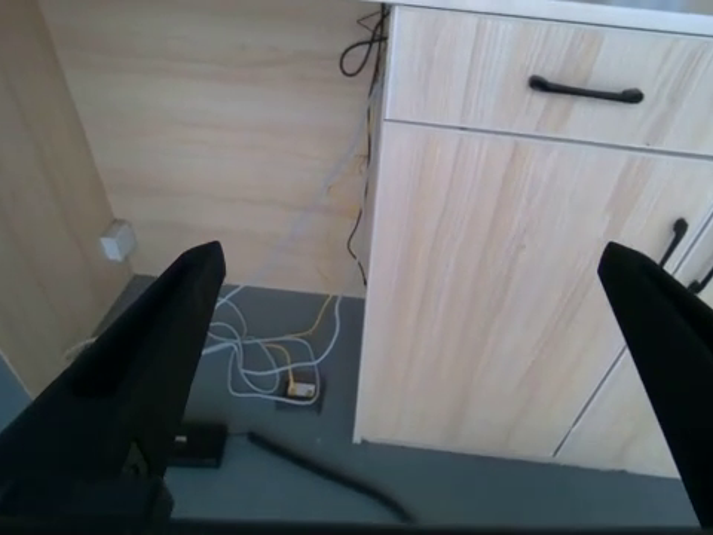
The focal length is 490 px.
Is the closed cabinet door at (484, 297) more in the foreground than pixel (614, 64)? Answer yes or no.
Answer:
No.
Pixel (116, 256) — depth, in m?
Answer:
1.377 m.
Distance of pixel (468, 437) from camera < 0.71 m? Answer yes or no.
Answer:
No.
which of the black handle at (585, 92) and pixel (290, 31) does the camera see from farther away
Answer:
Pixel (290, 31).
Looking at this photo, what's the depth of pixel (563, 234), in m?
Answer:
0.690 m.
